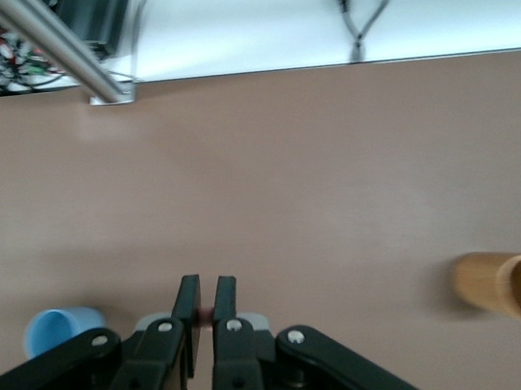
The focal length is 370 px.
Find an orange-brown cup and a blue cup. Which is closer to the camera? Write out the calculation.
Orange-brown cup: pixel (500, 287), depth ≈ 45.1 cm
Blue cup: pixel (59, 333), depth ≈ 57.0 cm
Compare the depths: 45.1 < 57.0
Answer: orange-brown cup
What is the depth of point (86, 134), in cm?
70.7
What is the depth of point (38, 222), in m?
0.680
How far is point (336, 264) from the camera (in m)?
0.592
